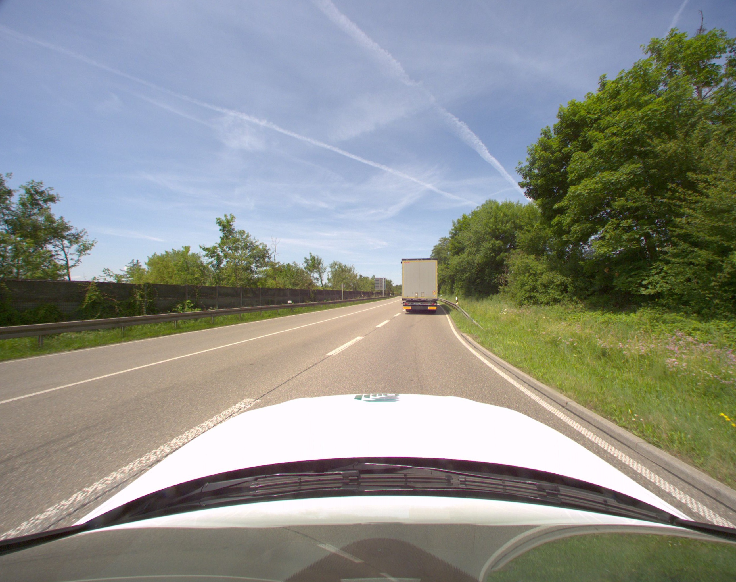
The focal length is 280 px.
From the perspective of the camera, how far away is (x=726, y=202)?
7.94 metres

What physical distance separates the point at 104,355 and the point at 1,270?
25.9ft

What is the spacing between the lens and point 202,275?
23.3 metres

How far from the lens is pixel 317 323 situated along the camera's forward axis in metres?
14.7

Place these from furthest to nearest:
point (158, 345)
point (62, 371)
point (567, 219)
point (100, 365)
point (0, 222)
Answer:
point (567, 219)
point (0, 222)
point (158, 345)
point (100, 365)
point (62, 371)

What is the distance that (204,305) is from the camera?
14.8 m

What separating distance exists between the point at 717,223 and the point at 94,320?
20205 millimetres

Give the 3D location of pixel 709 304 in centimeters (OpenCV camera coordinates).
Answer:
(1105, 50, 906)

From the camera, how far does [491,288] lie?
3504 cm

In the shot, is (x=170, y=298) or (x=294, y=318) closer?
(x=170, y=298)

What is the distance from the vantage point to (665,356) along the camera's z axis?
5.06 metres

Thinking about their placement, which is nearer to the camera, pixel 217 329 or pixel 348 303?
pixel 217 329

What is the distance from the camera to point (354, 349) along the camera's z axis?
753 cm

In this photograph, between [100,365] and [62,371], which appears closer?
[62,371]

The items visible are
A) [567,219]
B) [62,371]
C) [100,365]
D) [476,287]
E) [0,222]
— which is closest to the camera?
[62,371]

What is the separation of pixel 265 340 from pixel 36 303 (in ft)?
22.9

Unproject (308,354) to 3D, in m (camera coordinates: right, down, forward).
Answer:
(-1.62, 1.62, 6.90)

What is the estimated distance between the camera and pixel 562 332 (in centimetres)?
735

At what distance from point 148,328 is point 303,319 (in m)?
7.66

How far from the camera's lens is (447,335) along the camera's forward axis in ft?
33.1

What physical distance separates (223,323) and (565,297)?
20.2 m

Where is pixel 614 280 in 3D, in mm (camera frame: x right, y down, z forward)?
(11838, -455, 13494)

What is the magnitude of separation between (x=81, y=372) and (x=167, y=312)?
795cm
